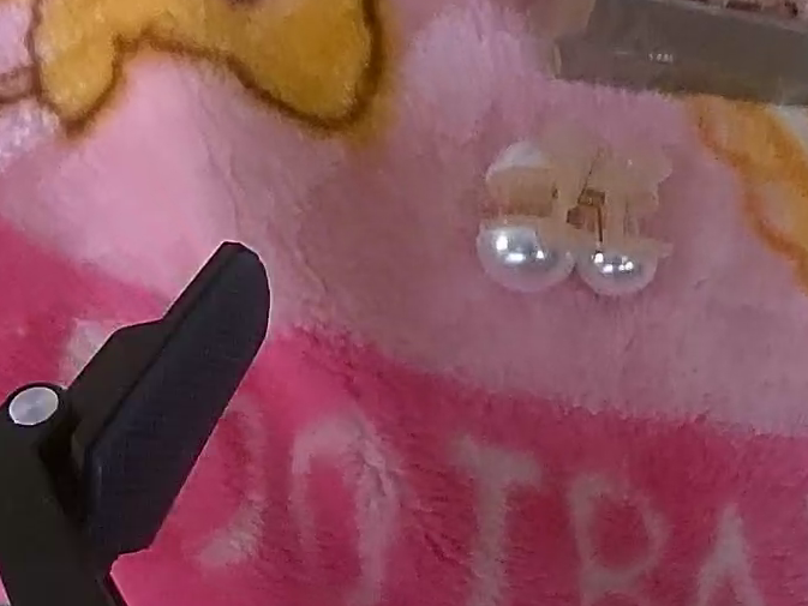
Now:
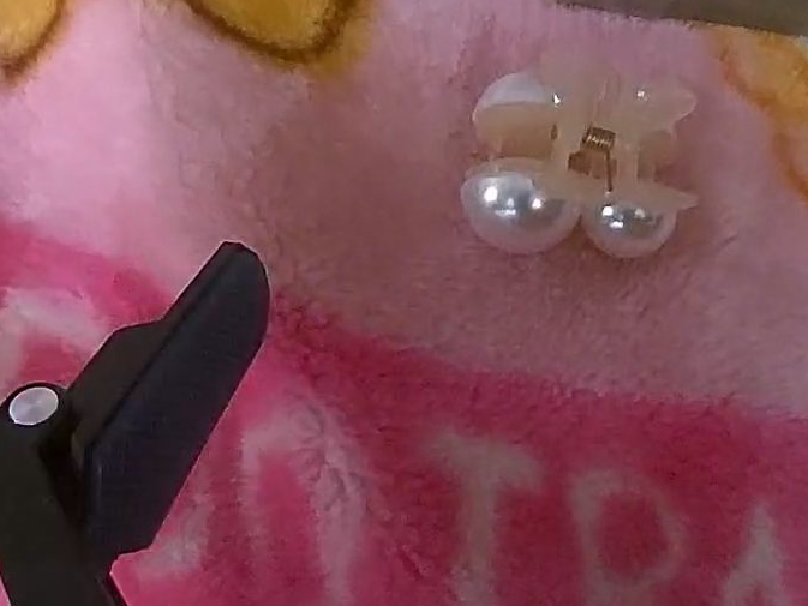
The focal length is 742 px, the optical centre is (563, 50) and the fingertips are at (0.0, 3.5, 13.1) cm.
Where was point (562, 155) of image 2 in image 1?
[561, 211]
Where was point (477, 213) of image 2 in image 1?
[490, 259]
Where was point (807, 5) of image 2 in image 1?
[775, 78]
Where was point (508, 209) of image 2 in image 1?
[516, 256]
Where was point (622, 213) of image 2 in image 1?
[611, 259]
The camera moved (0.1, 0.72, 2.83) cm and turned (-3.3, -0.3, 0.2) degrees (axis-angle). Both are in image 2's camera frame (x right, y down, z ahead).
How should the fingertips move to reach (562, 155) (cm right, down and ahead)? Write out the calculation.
Match in image 1: (561, 211)
Lens distortion: too large to triangulate
Depth by eye: about 14.0 cm
Right of the camera = (x - centre x) * depth / focal length = (562 - 563) * 14.0 / 742 = 0.0 cm
Down from the camera = (y - centre y) * depth / focal length = (155 - 50) * 14.0 / 742 = 2.0 cm
Offset = (right, down, depth) - fingertips = (0.0, 2.0, 14.0) - (0.0, 3.5, 13.1) = (0.0, -1.5, 0.9) cm
Between the fingers? maybe
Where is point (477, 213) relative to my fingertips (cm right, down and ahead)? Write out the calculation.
Match in image 1: (490, 259)
Lens distortion: small
With the camera's turn undone = (490, 259) rotated by (3.3, 0.3, -0.2) degrees = (496, 214)
Shift in x = 496 - 477 = 19 px
Pixels from centre = 496 - 563 = -67 px
Depth = (focal length * move right - pixels from centre * move ahead) / shift = (742 * 0.1 - (-67) * 2.83) / 19 = (74.2 - (-189.61)) / 19 = 263.81 / 19 = 13.9 cm
Right of the camera = (x - centre x) * depth / focal length = (477 - 563) * 13.9 / 742 = -1.6 cm
Down from the camera = (y - centre y) * depth / focal length = (213 - 50) * 13.9 / 742 = 3.1 cm
Offset = (right, down, depth) - fingertips = (-1.6, 3.1, 13.9) - (0.0, 3.5, 13.1) = (-1.6, -0.4, 0.8) cm
Between the fingers? maybe
